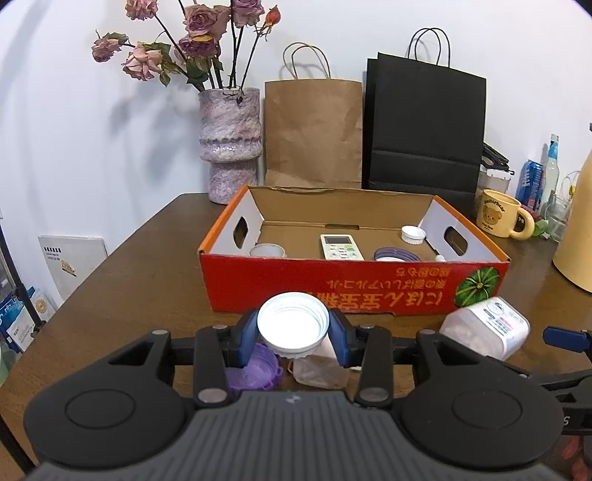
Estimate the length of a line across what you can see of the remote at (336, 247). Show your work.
Real span: about 4.8 cm
Opposite edges: (322, 247), (357, 247)
Apparent span = 357 - 322 = 35 px
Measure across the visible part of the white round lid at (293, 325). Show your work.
Real span: about 3.5 cm
Opposite edges: (293, 292), (293, 358)
Apparent span = 358 - 292 = 66 px
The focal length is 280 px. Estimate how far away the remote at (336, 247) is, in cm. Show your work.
Depth = focal length * real span / apparent span = 280 * 4.8 / 35 = 38.4 cm
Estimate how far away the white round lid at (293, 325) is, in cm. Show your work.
Depth = focal length * real span / apparent span = 280 * 3.5 / 66 = 14.8 cm
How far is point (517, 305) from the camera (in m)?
0.28
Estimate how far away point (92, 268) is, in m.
0.81
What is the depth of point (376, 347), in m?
0.09
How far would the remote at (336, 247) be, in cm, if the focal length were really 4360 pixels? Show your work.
Depth = focal length * real span / apparent span = 4360 * 4.8 / 35 = 597.9 cm
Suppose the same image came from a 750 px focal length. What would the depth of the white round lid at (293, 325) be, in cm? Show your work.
Depth = focal length * real span / apparent span = 750 * 3.5 / 66 = 39.8 cm
